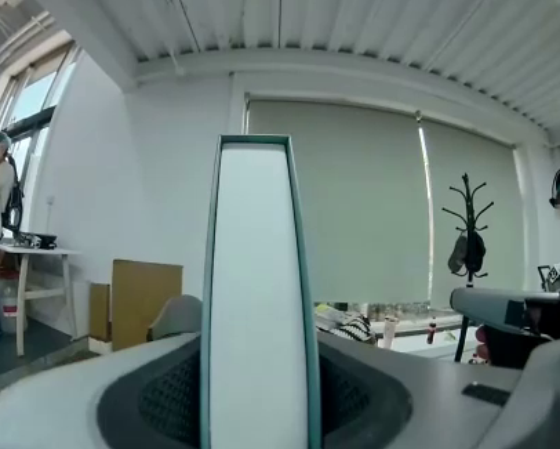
The direct distance between the surface at (250,65) and the surface at (357,62) works out to 3ft.
In this image, the depth of the surface at (357,62) is roughly 5ft.
Relative to the camera, the surface at (134,158) sits at a depth of 5ft.
Between the surface at (153,282) and the surface at (199,87), the one closer to the camera is the surface at (153,282).
The picture puts the surface at (250,65) at a depth of 5ft.
The depth of the surface at (123,69) is 4ft.
From the viewpoint of this photo, the surface at (327,275) is 5ft away.
